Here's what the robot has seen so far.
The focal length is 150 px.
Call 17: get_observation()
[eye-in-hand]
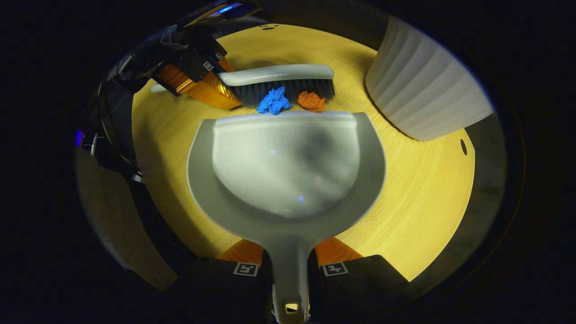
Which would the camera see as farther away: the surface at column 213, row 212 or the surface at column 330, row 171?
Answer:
surface at column 330, row 171
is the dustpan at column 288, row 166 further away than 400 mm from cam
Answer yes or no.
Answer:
no
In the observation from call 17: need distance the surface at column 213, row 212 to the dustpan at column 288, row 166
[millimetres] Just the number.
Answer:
104
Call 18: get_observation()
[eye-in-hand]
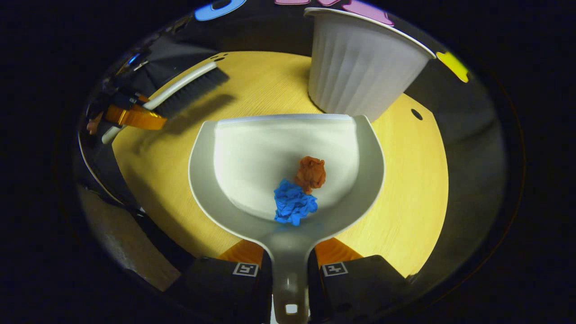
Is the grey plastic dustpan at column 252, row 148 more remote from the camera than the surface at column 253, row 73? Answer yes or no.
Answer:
no
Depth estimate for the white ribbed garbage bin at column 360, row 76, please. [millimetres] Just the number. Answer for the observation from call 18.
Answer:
136
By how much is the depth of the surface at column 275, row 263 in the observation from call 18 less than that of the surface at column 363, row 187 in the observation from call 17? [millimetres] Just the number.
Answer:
58
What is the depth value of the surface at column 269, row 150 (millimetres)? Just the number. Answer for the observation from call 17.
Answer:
177
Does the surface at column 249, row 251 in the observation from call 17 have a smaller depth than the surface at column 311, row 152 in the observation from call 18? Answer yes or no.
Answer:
yes
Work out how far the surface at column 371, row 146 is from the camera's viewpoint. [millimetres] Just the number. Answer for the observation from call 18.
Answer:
148
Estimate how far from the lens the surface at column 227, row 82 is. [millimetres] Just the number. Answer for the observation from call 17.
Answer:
136
